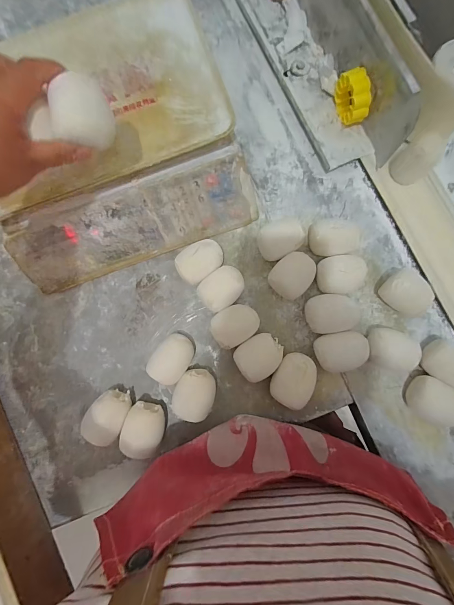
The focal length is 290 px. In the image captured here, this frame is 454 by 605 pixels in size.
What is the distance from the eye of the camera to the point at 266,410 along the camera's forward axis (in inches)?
15.65

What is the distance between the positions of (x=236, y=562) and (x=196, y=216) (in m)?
0.364

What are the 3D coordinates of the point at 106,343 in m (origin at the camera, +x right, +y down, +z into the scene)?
(-0.174, 0.060, 0.423)

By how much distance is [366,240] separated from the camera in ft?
1.391

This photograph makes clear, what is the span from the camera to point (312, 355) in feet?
1.314

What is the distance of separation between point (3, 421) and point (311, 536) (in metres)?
0.416

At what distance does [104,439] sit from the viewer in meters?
0.363

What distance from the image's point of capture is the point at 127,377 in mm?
417

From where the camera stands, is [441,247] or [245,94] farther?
[245,94]

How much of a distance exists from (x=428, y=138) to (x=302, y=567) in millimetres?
480

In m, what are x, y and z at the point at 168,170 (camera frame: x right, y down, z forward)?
(-0.074, -0.166, 0.370)

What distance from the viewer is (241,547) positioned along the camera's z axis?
0.711 feet

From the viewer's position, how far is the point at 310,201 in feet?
1.433

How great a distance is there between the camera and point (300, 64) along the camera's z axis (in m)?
0.447

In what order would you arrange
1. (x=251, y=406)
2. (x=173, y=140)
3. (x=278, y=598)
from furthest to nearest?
(x=251, y=406) > (x=173, y=140) > (x=278, y=598)

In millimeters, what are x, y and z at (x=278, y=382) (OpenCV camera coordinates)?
(65, 101, 372)

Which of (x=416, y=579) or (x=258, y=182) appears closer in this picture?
(x=416, y=579)

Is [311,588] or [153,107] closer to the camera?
[311,588]

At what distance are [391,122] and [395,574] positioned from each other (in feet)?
1.513

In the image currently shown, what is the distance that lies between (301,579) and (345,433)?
33.7cm

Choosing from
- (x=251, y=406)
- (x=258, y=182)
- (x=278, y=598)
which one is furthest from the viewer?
(x=258, y=182)

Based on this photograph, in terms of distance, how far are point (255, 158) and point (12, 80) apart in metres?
0.303

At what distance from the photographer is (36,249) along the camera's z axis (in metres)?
0.389
